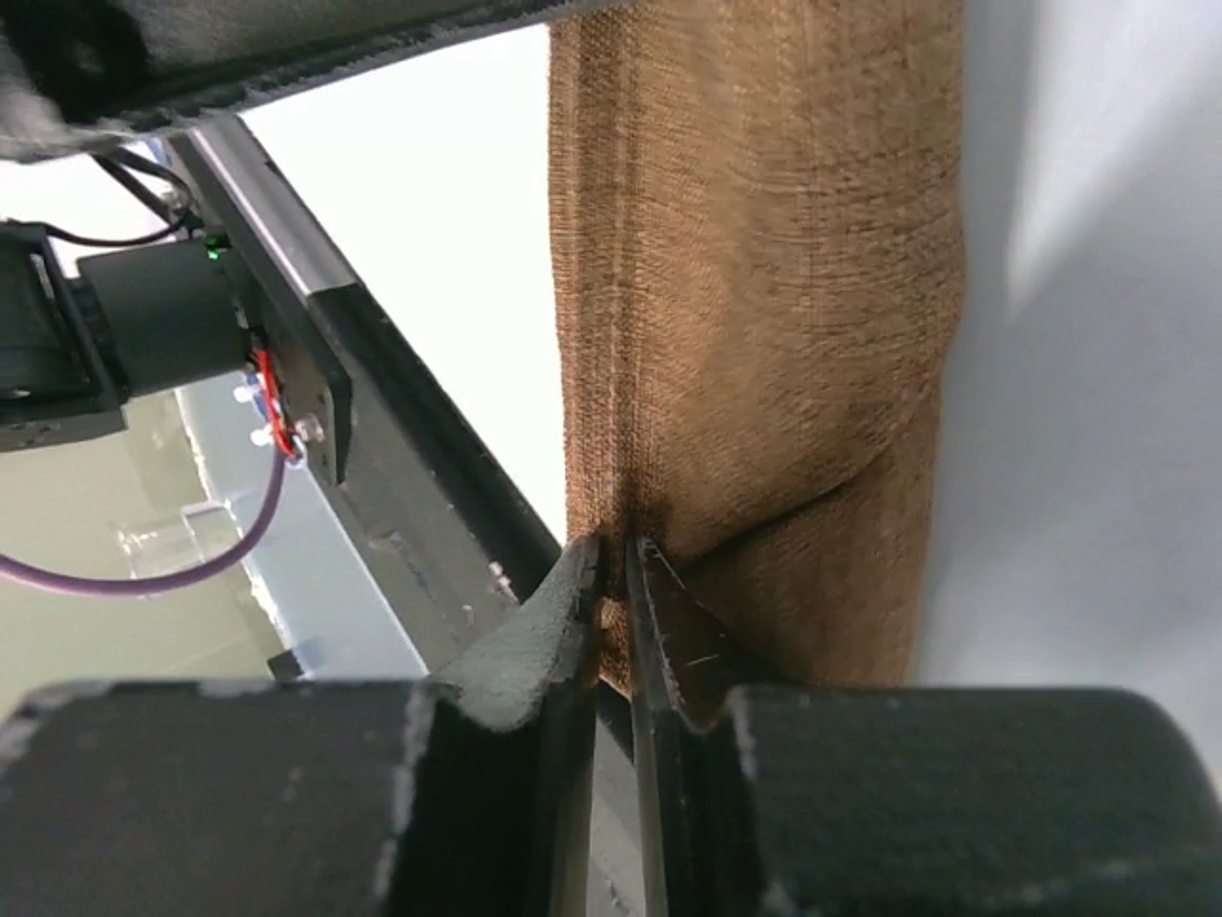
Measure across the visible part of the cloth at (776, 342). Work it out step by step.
Actual size ≈ 6.5 cm
Edge pixels: (560, 342), (948, 342)
Size in pixels = 948 − 560 = 388 px
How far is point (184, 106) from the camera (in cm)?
10.3
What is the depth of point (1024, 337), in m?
0.10
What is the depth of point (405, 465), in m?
0.27
